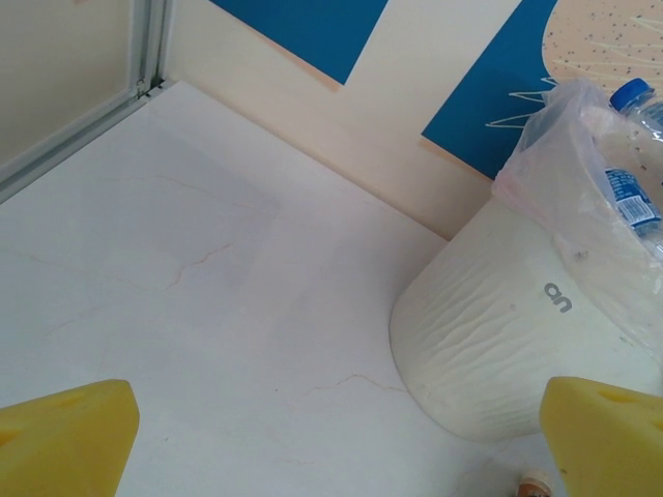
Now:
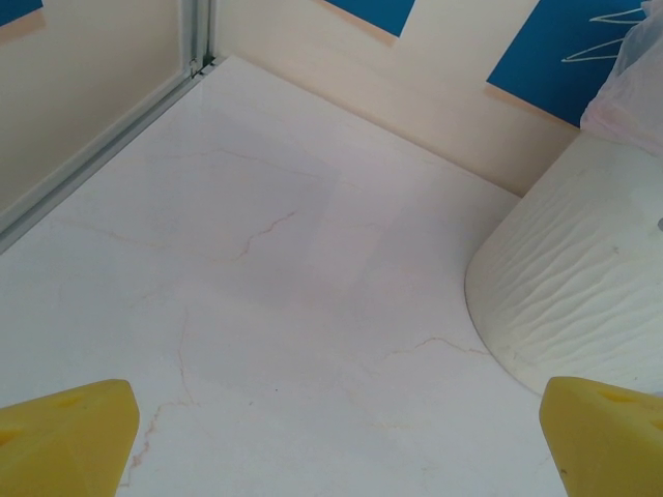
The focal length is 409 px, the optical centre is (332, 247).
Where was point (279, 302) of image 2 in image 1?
[205, 335]
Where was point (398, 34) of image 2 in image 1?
[343, 82]
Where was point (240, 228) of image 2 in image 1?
[173, 257]
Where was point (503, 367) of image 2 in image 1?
[419, 404]
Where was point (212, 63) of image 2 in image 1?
[161, 86]
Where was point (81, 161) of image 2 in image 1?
[6, 175]
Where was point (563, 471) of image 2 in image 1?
on the gripper
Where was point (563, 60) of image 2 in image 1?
[486, 125]
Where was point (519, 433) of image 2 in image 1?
[428, 468]
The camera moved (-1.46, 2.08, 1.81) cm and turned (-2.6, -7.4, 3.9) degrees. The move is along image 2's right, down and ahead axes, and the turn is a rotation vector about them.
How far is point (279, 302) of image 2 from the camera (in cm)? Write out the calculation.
Same point in image 1: (205, 335)
Lens distortion: small
Without the rotation = (205, 335) rotated by (2.6, 7.4, -3.9) degrees = (267, 320)
Disparity in y = 320 - 302 = 18 px
Pixels from centre = 320 - 247 = 73 px
Depth = (focal length * move down - pixels from centre * move ahead) / disparity = (409 * 2.08 - 73 * 1.81) / 18 = (850.72 - 132.13) / 18 = 718.59 / 18 = 39.9 cm
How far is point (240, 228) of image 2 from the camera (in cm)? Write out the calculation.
Same point in image 1: (173, 257)
Lens distortion: small
Without the rotation = (173, 257) rotated by (2.6, 7.4, -3.9) degrees = (232, 247)
Disparity in y = 247 - 228 = 19 px
Pixels from centre = 247 - 247 = 0 px
Depth = (focal length * move down - pixels from centre * move ahead) / disparity = (409 * 2.08 - 0 * 1.81) / 19 = (850.72 - 0) / 19 = 850.72 / 19 = 44.8 cm
